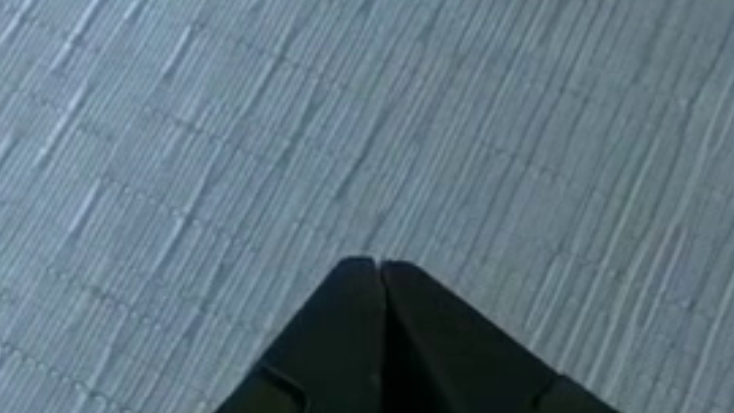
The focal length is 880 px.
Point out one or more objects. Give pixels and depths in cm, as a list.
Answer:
- mat (254,66): 26.6 cm

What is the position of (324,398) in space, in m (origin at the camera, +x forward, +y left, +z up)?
(0.071, 0.003, -0.015)

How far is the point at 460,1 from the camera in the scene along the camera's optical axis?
26.9cm

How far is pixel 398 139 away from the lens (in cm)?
25.8

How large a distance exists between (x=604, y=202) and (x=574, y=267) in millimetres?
21

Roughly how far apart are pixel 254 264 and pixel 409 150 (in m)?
0.055

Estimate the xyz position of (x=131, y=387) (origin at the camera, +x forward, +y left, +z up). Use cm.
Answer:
(24.2, 6.5, -5.0)

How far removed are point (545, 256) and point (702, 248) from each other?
42 mm

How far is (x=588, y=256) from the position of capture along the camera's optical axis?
0.247 meters

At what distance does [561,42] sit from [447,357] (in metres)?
0.201

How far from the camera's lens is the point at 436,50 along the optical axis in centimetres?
26.5

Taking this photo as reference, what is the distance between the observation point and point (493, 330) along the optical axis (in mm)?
87

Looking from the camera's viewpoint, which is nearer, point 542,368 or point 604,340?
point 542,368

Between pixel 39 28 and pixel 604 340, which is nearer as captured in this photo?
pixel 604 340

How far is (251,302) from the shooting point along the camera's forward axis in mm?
247

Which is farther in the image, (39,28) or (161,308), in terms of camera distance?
(39,28)

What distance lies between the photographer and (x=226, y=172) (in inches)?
10.13

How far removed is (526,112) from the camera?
25.9 centimetres
